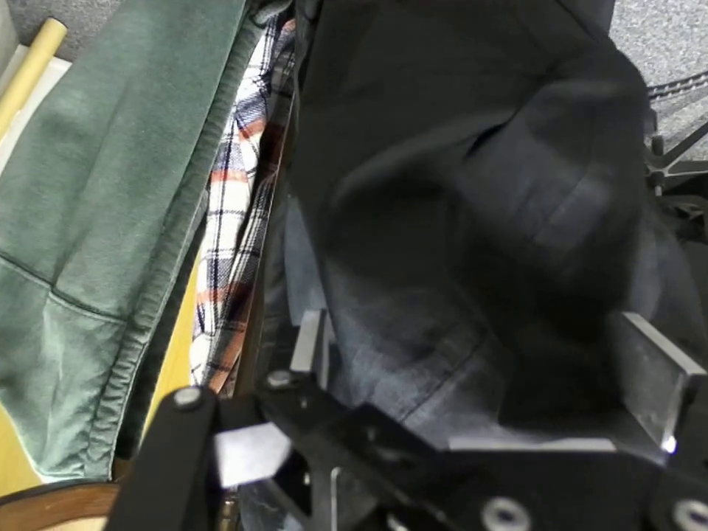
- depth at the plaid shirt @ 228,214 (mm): 466
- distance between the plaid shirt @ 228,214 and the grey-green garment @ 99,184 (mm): 126
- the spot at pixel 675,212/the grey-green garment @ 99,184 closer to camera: grey-green garment @ 99,184
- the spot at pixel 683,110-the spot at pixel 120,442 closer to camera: spot at pixel 120,442
